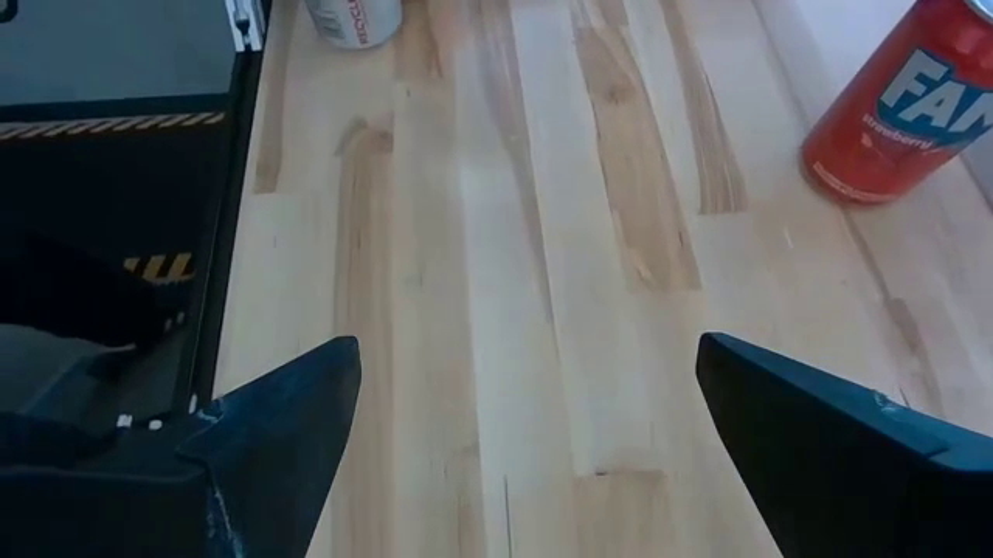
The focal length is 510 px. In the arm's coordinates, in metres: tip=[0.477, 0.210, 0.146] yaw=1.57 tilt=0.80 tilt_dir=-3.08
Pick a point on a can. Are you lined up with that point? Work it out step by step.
Can: at (911, 110)
Where the gripper would land if it went straight down: (534, 451)
Gap right in the picture: about 0.184 m
Gap up in the picture: about 0.146 m
Picture right, in the arm's axes = (cos(yaw), sin(yaw)) = (cos(1.57), sin(1.57)) = (0.001, 1.000)
Picture up, in the arm's axes = (-sin(yaw), cos(yaw)) = (-1.000, 0.001)
Move = gap right * picture right + gap up * picture up = 0.184 * (0.001, 1.000) + 0.146 * (-1.000, 0.001) = (-0.146, 0.184) m
New position = tip + move = (0.477, 0.210) + (-0.146, 0.184) = (0.331, 0.394) m
Length of the move = sqrt((-0.146)^2 + 0.184^2) = 0.235 m
Lined up (within 0.02 m)? 0.235 >= 0.02, so no
